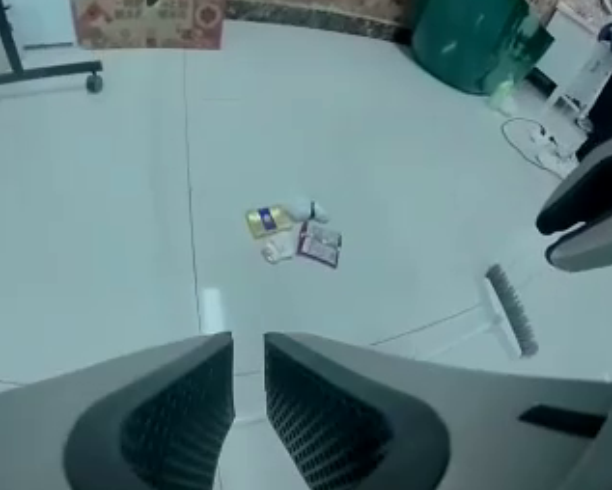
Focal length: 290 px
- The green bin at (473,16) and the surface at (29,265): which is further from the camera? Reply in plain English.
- Comparing the green bin at (473,16) with the surface at (29,265), the object at greater depth is the green bin at (473,16).
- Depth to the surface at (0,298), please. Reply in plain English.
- The z-distance from the camera to the surface at (0,298) is 39.8 centimetres.
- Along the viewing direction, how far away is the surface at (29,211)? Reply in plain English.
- Along the camera's viewing axis, the surface at (29,211) is 48.8 centimetres out.
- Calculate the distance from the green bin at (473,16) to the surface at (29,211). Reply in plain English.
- The segment joining the green bin at (473,16) and the surface at (29,211) has a length of 191.1 centimetres.
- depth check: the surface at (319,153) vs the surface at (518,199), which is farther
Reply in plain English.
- Checking the surface at (319,153) against the surface at (518,199), the farther from the camera turns out to be the surface at (518,199).
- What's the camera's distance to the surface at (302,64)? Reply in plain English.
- Seen from the camera, the surface at (302,64) lies at a depth of 111.7 centimetres.
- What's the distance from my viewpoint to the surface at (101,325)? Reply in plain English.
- Along the camera's viewing axis, the surface at (101,325) is 46.4 centimetres out.
